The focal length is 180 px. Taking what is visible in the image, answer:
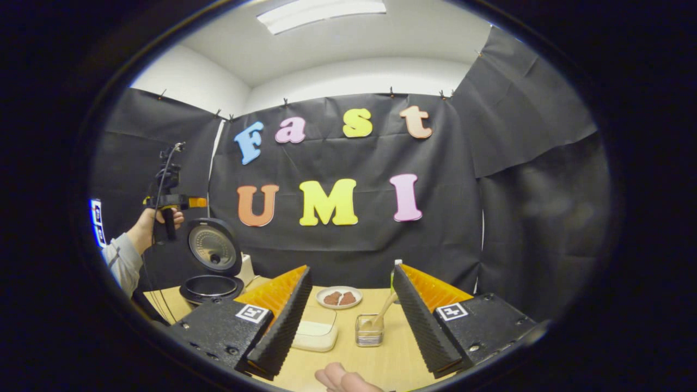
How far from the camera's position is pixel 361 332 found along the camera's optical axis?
1.144 feet

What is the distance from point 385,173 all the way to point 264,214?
2.640ft

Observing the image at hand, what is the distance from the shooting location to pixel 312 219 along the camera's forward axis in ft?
3.340

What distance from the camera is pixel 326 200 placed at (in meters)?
1.032

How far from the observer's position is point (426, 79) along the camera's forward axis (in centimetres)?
119.9

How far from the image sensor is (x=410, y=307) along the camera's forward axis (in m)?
0.092

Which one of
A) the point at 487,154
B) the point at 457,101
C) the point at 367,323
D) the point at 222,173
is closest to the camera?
the point at 367,323

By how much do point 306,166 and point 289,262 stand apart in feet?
2.247

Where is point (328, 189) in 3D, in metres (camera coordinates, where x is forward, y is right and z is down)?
(1.045, -0.127, -0.076)

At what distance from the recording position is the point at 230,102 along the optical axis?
1468 millimetres

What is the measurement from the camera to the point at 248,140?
1079mm

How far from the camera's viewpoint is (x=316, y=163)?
105.7 cm

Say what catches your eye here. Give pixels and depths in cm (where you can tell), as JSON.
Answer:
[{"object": "chopstick holder", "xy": [371, 335]}, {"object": "small plate", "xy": [338, 297], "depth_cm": 64.7}, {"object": "rice cooker", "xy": [211, 269], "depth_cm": 43.4}, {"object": "wooden table", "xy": [375, 365]}, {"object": "pale flat container", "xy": [315, 335]}, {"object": "wooden spoon", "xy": [382, 313], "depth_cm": 37.8}]

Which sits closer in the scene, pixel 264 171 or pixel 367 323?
pixel 367 323

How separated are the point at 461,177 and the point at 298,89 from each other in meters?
1.944

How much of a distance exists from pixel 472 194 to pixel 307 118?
121.4 centimetres

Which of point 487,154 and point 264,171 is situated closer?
point 487,154

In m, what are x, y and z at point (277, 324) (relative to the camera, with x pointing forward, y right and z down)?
(0.060, -0.036, 0.071)
